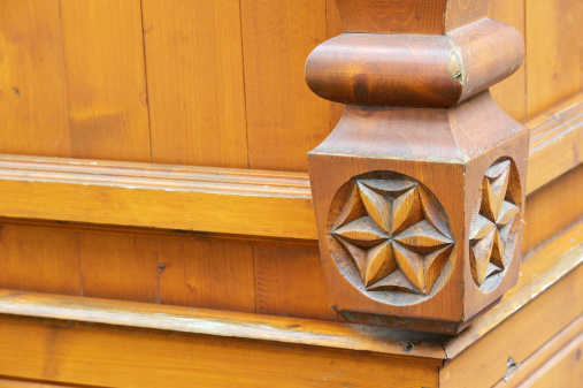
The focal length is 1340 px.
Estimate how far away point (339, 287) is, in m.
1.189
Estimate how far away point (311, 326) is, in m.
1.303
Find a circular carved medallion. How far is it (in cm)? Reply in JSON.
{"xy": [390, 237], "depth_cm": 114.5}
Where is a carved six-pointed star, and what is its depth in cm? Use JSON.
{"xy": [492, 223], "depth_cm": 118.1}
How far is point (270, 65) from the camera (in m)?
1.298
